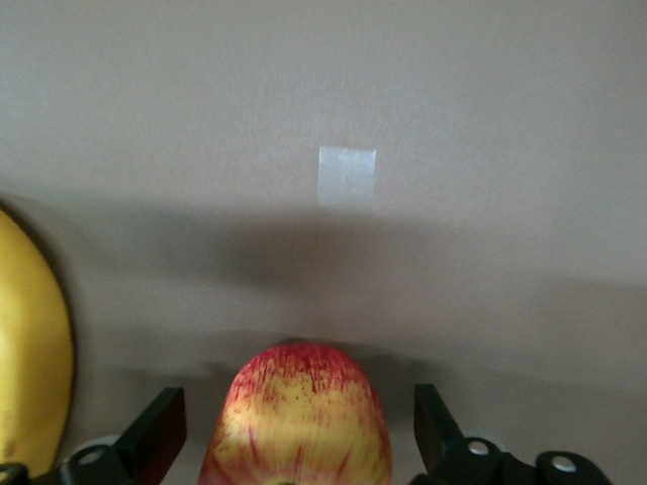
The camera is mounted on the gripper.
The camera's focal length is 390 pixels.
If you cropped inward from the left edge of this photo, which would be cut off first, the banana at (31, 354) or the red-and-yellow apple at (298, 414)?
The banana.
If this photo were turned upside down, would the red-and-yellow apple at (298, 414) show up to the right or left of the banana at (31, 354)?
Left.
